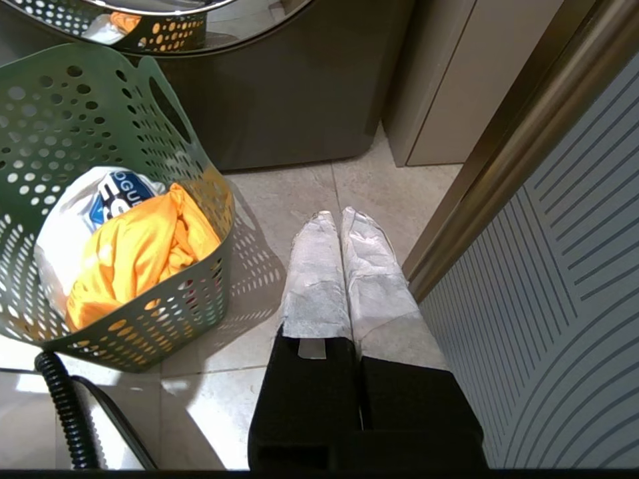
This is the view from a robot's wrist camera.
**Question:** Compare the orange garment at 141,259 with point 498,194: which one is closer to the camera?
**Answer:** point 498,194

